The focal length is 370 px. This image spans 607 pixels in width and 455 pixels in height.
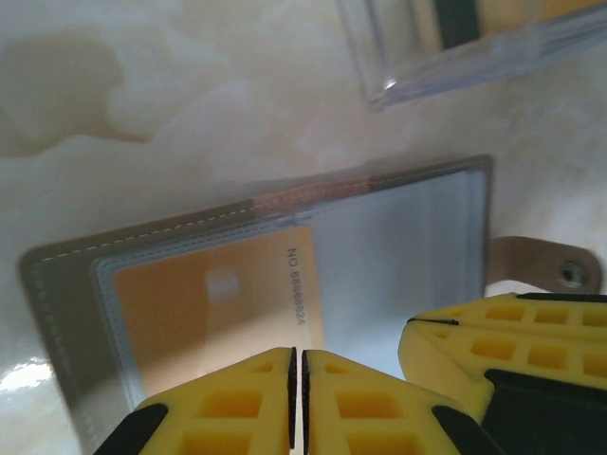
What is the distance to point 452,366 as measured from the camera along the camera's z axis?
0.301 feet

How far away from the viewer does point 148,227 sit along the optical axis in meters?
0.104

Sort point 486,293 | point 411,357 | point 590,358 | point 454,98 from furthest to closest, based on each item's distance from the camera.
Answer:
point 486,293 → point 454,98 → point 411,357 → point 590,358

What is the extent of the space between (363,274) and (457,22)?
0.087 m

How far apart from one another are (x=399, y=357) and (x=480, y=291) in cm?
7.2

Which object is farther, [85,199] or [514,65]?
[514,65]

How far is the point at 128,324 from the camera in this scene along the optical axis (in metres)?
0.107

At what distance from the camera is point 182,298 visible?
112 millimetres

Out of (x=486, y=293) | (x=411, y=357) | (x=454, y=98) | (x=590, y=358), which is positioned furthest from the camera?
(x=486, y=293)

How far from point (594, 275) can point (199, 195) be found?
0.143 m

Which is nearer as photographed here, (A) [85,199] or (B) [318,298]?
(A) [85,199]

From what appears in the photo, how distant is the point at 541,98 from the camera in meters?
0.162

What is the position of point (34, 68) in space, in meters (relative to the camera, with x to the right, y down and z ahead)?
(-0.061, -0.038, 0.086)

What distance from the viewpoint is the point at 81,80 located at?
3.54 inches

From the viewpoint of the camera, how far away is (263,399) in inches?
2.62

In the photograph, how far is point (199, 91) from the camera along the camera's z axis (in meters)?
0.102

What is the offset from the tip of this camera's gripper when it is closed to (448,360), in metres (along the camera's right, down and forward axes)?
(0.037, -0.001, 0.000)

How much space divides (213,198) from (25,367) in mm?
67

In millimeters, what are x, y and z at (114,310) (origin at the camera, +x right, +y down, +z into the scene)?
(-52, 23, 105)

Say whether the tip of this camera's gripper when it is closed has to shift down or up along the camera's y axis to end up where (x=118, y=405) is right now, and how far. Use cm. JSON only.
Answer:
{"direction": "down", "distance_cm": 1.8}

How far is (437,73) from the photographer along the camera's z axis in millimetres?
135

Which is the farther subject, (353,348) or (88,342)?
(353,348)

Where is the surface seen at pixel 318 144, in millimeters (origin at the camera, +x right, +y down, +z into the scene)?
(7, -28, 121)

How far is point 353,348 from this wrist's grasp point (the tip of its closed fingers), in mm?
57

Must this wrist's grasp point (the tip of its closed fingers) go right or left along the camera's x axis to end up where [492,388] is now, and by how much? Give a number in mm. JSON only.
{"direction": "right", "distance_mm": 42}

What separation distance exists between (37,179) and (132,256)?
30mm

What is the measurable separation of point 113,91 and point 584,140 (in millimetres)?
209
